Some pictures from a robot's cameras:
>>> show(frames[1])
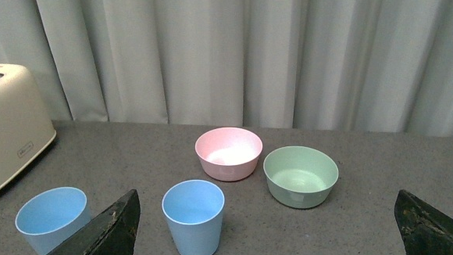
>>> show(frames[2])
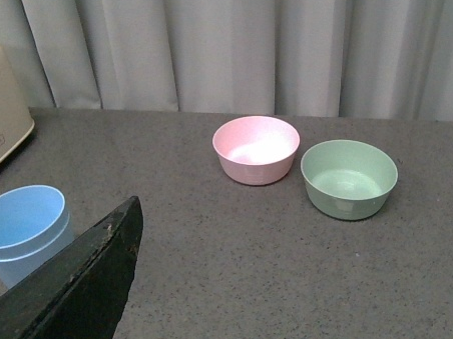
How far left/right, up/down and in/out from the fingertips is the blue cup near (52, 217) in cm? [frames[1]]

left: 24.3 centimetres, down: 22.5 centimetres, forward: 20.7 centimetres

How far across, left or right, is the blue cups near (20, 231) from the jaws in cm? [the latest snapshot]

left: 24.6 centimetres

